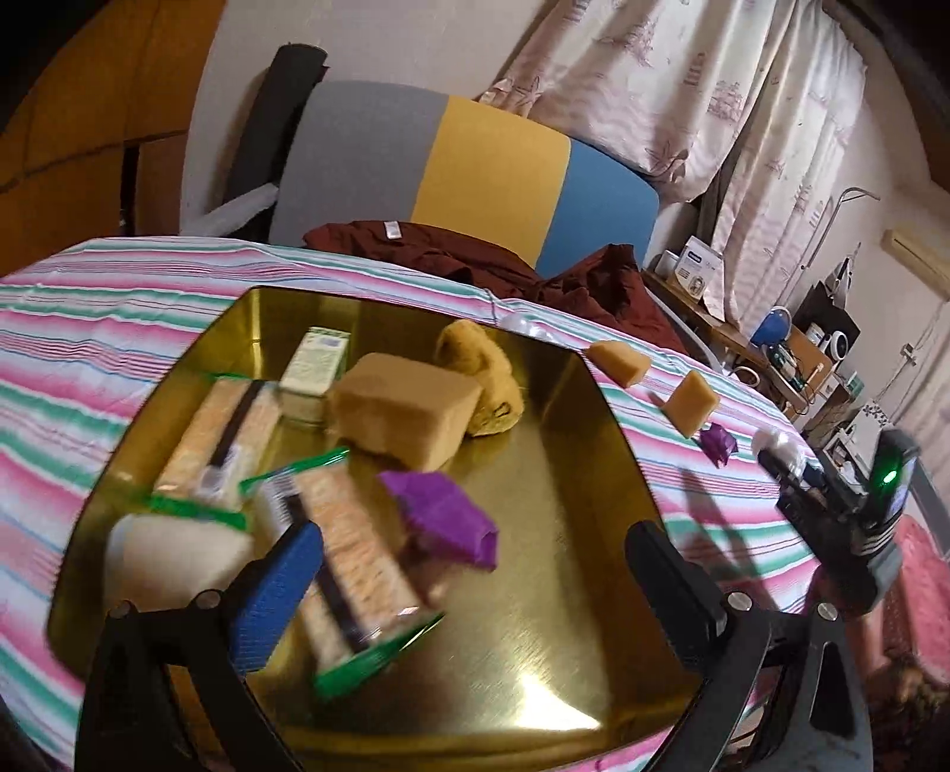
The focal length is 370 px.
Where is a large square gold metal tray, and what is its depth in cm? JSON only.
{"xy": [534, 623], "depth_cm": 17.0}
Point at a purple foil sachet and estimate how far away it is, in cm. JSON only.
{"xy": [439, 510], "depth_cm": 15.8}
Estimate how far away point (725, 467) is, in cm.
37.8
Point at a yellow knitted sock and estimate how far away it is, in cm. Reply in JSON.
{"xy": [481, 369], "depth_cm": 23.5}
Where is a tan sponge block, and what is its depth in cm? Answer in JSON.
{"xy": [410, 409], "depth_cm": 19.3}
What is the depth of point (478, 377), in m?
0.232
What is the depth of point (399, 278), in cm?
42.8
